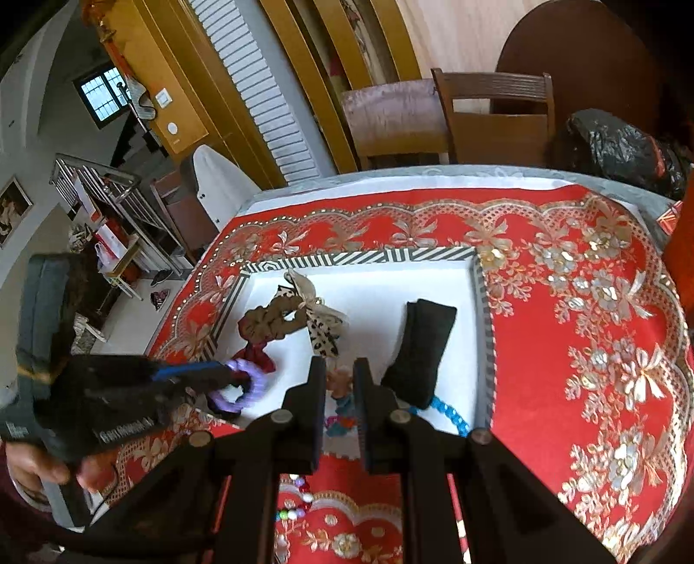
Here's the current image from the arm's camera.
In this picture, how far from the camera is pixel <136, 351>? It's about 175.0 cm away.
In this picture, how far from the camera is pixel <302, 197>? It's about 54.5 cm away.
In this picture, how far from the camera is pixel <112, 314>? It's about 235.7 cm away.
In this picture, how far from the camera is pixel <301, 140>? It's about 96.7 cm away.
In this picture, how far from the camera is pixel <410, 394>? It's about 21.1 cm away.
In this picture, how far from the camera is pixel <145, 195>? It's about 165.6 cm away.
